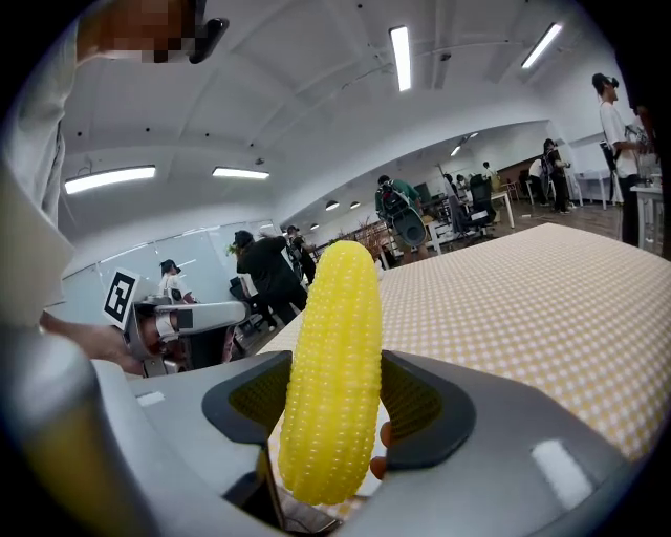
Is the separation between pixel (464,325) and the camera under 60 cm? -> yes
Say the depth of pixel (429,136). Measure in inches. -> 93 in
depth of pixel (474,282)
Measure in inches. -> 14 in
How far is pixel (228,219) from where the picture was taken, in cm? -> 318 cm
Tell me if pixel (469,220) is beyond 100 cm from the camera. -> yes
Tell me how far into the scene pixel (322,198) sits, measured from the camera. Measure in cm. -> 399 cm
